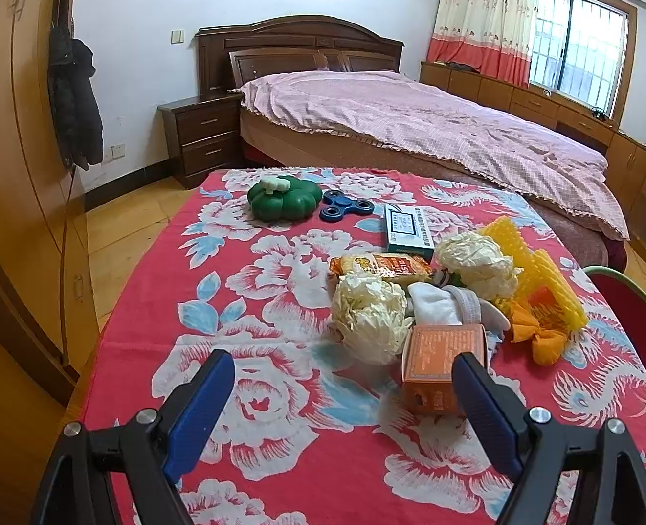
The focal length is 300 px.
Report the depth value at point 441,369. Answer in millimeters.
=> 154 millimeters
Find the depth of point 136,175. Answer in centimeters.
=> 165.2 centimeters
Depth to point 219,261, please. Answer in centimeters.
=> 29.9 centimeters
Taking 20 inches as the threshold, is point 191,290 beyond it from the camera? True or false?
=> False
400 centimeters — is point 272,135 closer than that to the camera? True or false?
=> True
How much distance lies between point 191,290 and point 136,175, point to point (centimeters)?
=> 188.0 centimeters
